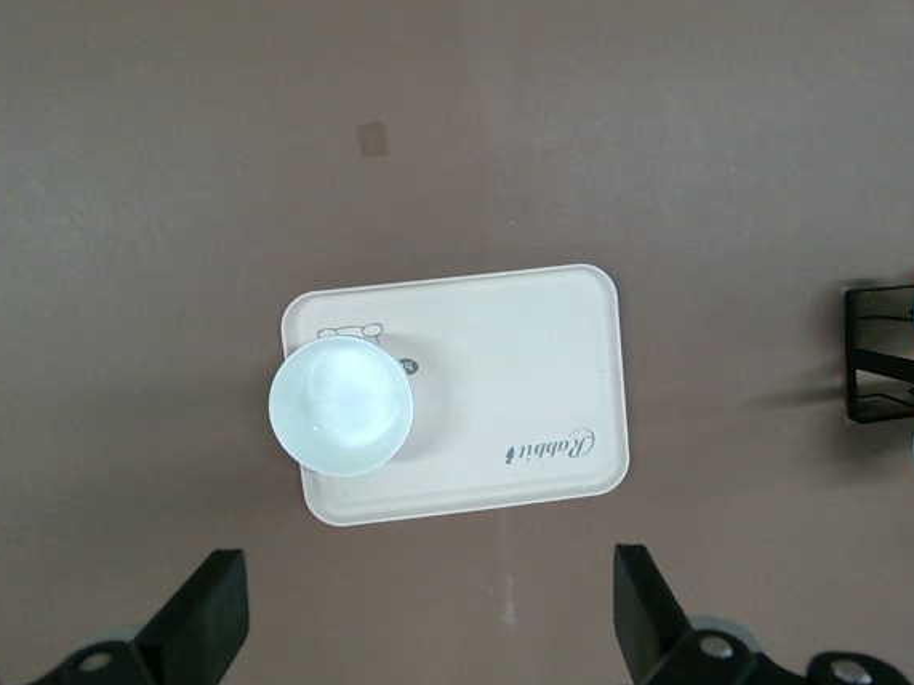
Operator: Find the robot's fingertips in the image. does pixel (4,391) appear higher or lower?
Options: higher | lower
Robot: higher
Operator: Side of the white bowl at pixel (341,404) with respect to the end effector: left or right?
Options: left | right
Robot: left
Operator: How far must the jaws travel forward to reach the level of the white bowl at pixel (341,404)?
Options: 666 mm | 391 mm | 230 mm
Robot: 391 mm
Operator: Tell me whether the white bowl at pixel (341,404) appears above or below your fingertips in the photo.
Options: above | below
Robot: above
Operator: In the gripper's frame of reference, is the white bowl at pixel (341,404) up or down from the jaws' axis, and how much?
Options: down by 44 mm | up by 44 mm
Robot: down by 44 mm
